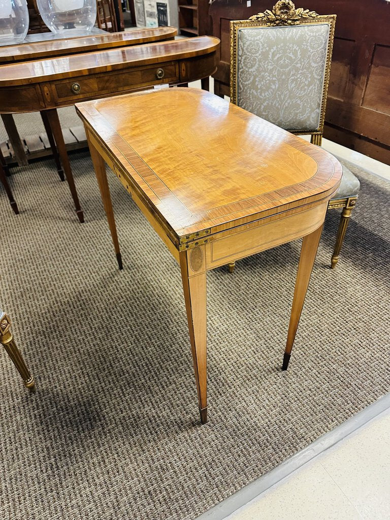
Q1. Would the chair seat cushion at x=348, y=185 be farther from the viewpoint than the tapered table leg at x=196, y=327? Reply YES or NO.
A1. YES

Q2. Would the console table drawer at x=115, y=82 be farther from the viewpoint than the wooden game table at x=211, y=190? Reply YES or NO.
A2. YES

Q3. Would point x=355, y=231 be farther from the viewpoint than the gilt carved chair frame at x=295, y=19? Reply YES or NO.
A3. YES

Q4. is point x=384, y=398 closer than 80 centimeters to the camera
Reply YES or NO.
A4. NO

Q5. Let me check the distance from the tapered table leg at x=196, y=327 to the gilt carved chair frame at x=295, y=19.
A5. My estimate is 1425 millimeters.

